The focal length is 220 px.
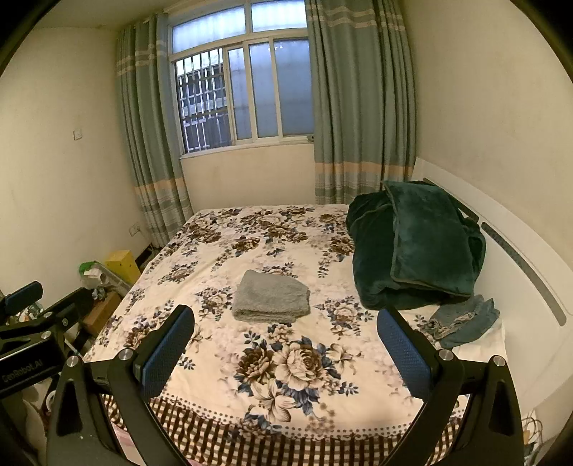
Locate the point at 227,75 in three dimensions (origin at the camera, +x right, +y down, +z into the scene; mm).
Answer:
(-551, -1568, 1573)

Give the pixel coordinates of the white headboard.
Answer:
(519, 258)

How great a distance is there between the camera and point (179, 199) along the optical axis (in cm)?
203.3

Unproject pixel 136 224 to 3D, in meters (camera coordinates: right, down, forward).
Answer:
(-1.679, -0.206, 2.063)

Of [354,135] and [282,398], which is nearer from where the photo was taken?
[282,398]

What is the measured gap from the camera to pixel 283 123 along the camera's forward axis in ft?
5.87

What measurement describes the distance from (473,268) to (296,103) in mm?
1825

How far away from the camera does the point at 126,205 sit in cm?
189.0

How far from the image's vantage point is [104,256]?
1597 mm

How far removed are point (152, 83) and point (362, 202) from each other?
6.820 feet

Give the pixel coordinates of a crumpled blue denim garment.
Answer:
[462, 321]

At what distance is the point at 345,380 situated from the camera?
60.3 centimetres

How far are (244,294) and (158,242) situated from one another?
1.91 meters

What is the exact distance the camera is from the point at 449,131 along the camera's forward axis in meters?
1.01

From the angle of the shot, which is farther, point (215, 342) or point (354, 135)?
point (354, 135)

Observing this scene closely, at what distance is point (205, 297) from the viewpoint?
38.67 inches

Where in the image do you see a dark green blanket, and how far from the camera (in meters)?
(415,251), 0.739 meters

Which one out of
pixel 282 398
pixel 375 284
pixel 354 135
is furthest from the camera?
pixel 354 135

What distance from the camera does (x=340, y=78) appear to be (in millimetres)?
1358

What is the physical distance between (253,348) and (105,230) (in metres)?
1.92
